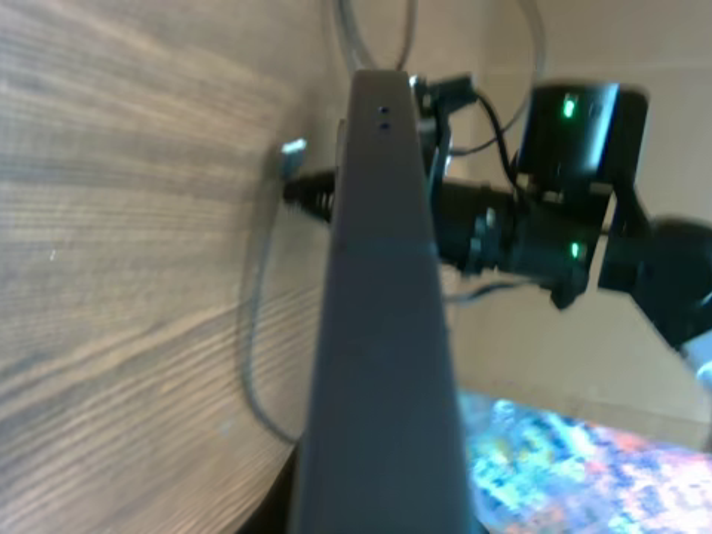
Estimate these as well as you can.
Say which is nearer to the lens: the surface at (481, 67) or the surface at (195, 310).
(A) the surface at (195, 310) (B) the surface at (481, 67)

(A)

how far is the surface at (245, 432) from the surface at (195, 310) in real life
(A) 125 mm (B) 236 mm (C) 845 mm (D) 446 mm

(A)

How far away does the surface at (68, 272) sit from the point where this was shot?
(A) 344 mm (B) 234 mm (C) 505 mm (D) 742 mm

(B)

